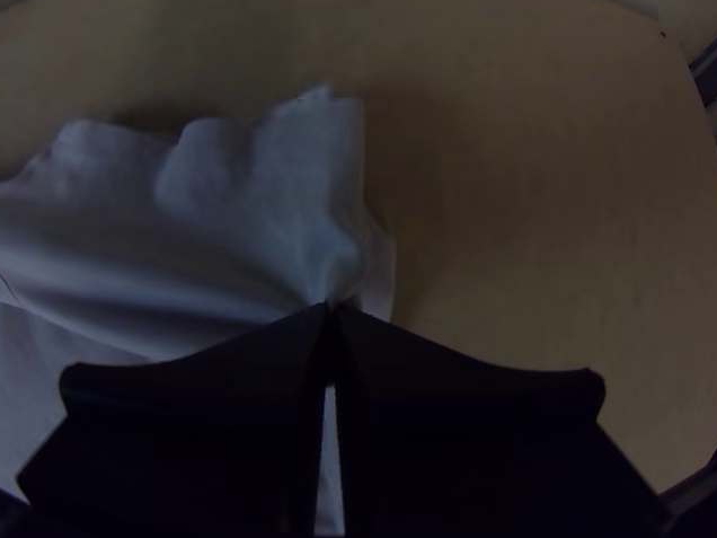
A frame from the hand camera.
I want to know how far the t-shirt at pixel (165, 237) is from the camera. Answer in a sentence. Seen from the camera, the t-shirt at pixel (165, 237) lies at a depth of 0.147 m.
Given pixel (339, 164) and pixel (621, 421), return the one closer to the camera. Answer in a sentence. Comparing pixel (339, 164) and pixel (621, 421), the smaller distance from the camera belongs to pixel (339, 164).
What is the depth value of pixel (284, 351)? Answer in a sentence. Measured from the camera, pixel (284, 351) is 0.067 m away.
